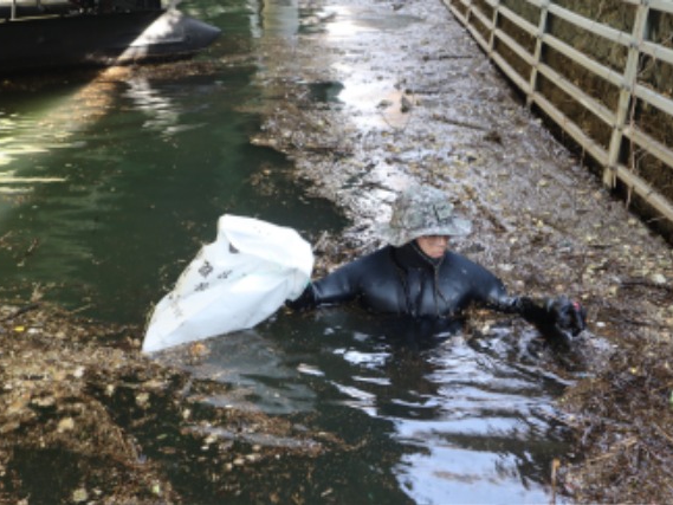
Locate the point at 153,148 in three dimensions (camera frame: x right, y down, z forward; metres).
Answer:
(-2.16, -1.22, 8.55)

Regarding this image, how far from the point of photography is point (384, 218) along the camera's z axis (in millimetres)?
6461

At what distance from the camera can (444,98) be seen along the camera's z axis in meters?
10.5

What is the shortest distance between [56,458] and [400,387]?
1.85 m

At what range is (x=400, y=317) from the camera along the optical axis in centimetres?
461

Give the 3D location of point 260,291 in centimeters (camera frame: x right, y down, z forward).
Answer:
(-45, 23, 430)

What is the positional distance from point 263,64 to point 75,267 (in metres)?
8.33

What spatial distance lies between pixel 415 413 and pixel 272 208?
3.26m

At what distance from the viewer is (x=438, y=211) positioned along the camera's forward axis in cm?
420

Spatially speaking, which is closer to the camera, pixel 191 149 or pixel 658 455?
pixel 658 455

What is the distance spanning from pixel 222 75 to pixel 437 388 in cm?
949

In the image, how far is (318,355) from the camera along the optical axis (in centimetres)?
450

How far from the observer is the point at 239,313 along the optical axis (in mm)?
4358

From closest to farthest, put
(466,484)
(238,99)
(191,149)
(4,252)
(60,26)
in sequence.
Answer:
(466,484), (4,252), (191,149), (238,99), (60,26)

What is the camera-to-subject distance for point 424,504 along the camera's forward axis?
3.27 metres

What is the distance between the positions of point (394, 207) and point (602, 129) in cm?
372

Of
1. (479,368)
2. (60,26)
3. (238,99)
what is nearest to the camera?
(479,368)

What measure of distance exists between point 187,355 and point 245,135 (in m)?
5.05

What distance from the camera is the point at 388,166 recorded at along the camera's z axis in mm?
7764

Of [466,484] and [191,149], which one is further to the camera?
[191,149]

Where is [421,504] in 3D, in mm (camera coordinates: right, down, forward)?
(385, 1139, 3271)

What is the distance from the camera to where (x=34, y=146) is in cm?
873

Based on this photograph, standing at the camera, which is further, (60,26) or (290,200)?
(60,26)
